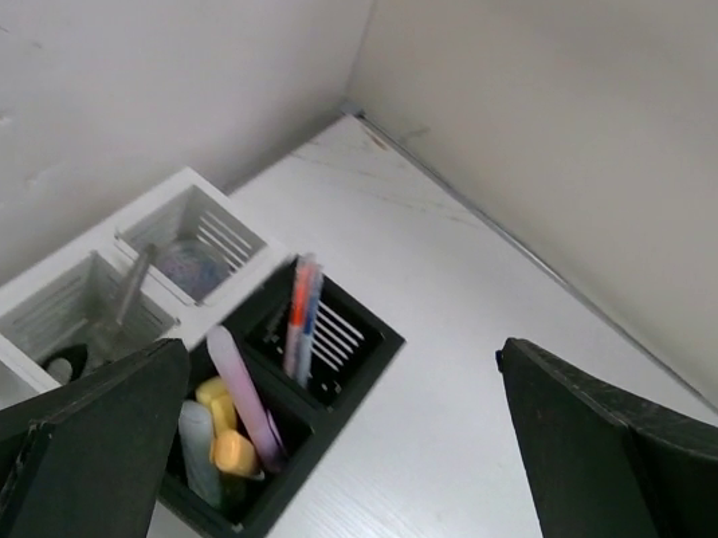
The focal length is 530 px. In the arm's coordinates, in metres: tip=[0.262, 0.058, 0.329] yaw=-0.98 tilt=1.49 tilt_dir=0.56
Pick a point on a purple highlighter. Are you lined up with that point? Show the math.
Purple highlighter: pixel (222, 348)
Where the gripper would land if lowered straight down: (208, 533)
Error right in the picture ~ -0.022 m, after correcting for the viewing angle (in raw pixels, the point is right of the landing spot)
Error up in the picture ~ 0.073 m
Picture right, in the arm's axes = (cos(yaw), sin(yaw)) = (cos(-0.98), sin(-0.98)) = (0.557, -0.830)
Picture up, in the arm's axes = (-sin(yaw), cos(yaw)) = (0.830, 0.557)
Move = error right * picture right + error up * picture up = -0.022 * (0.557, -0.830) + 0.073 * (0.830, 0.557) = (0.048, 0.059) m
New position = tip + move = (0.262, 0.058) + (0.048, 0.059) = (0.310, 0.117) m
Length of the move = sqrt(0.048**2 + 0.059**2) = 0.076 m
Lined up (within 0.02 m)? 0.076 >= 0.02, so no
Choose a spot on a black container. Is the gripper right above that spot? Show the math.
Black container: pixel (356, 345)
Where the gripper would land if lowered straight down: (208, 533)
Error right in the picture ~ 0.084 m
Error up in the picture ~ 0.128 m
Picture right, in the arm's axes = (cos(yaw), sin(yaw)) = (cos(-0.98), sin(-0.98)) = (0.557, -0.830)
Picture up, in the arm's axes = (-sin(yaw), cos(yaw)) = (0.830, 0.557)
Move = error right * picture right + error up * picture up = 0.084 * (0.557, -0.830) + 0.128 * (0.830, 0.557) = (0.153, 0.002) m
New position = tip + move = (0.262, 0.058) + (0.153, 0.002) = (0.415, 0.060) m
Length of the move = sqrt(0.153**2 + 0.002**2) = 0.153 m
Lined up (within 0.02 m)? 0.153 >= 0.02, so no
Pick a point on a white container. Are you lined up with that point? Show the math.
White container: pixel (36, 314)
Where the gripper would land if lowered straight down: (208, 533)
Error right in the picture ~ -0.137 m
Error up in the picture ~ 0.106 m
Picture right, in the arm's axes = (cos(yaw), sin(yaw)) = (cos(-0.98), sin(-0.98)) = (0.557, -0.830)
Picture up, in the arm's axes = (-sin(yaw), cos(yaw)) = (0.830, 0.557)
Move = error right * picture right + error up * picture up = -0.137 * (0.557, -0.830) + 0.106 * (0.830, 0.557) = (0.012, 0.173) m
New position = tip + move = (0.262, 0.058) + (0.012, 0.173) = (0.274, 0.231) m
Length of the move = sqrt(0.012**2 + 0.173**2) = 0.173 m
Lined up (within 0.02 m)? 0.173 >= 0.02, so no
